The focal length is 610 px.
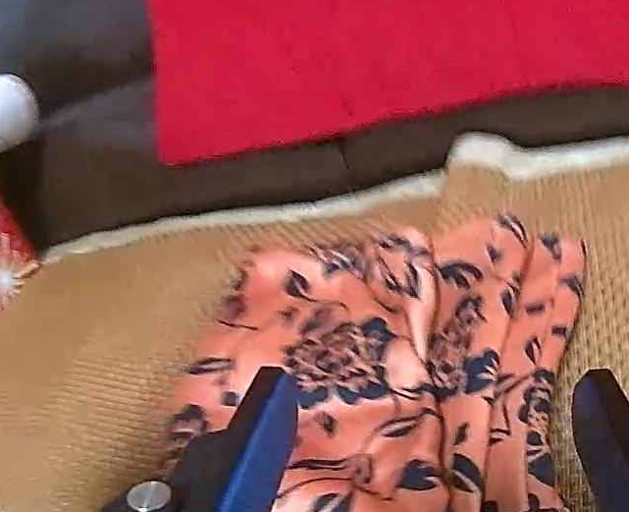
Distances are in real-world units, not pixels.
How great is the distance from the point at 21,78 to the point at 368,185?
54.5 centimetres

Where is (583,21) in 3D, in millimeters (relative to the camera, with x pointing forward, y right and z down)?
(472, 239, -213)

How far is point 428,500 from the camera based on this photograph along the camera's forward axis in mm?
247

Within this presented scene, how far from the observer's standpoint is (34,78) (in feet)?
2.49

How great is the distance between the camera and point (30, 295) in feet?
2.28

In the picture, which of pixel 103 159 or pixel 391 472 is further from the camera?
pixel 103 159

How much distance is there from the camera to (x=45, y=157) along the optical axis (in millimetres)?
761

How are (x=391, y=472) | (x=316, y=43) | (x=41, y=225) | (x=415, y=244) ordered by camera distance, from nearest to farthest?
(x=391, y=472) → (x=415, y=244) → (x=316, y=43) → (x=41, y=225)

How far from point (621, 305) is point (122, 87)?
61.8cm

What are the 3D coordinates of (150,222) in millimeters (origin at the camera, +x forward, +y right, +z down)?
(727, -205, -38)

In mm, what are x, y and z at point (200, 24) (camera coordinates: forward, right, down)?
(627, -134, -253)

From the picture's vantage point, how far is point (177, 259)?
23.79 inches

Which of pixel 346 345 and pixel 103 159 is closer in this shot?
pixel 346 345

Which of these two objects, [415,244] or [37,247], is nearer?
[415,244]

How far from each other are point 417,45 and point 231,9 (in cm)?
21.4

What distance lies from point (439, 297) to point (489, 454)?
127mm

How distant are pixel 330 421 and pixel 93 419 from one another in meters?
0.24

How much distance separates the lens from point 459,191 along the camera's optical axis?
50.5cm

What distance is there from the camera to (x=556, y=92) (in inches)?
19.98

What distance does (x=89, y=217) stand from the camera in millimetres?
757

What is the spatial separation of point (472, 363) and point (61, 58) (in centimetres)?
68.7

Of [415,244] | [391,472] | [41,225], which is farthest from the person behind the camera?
[41,225]

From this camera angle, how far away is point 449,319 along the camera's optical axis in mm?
348
